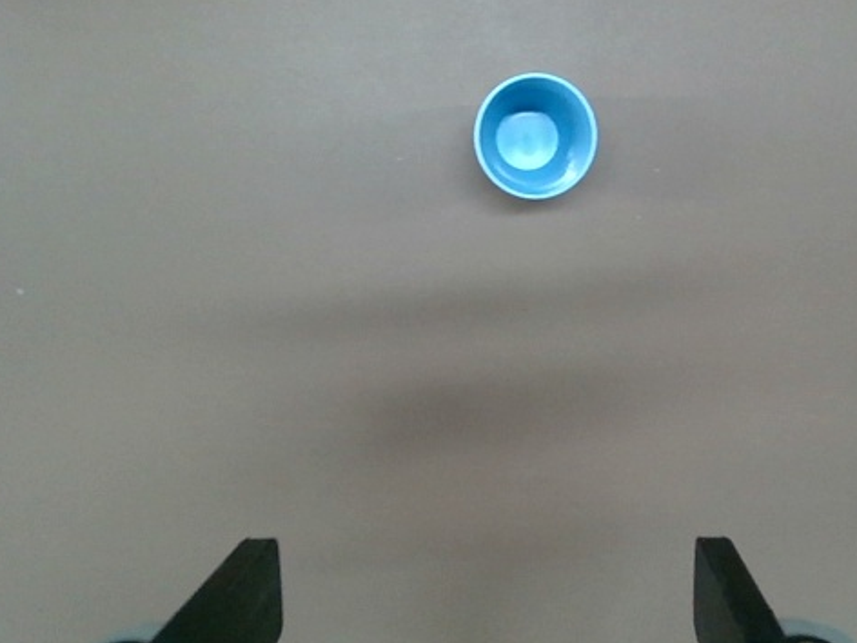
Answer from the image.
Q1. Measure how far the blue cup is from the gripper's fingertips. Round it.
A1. 42 centimetres

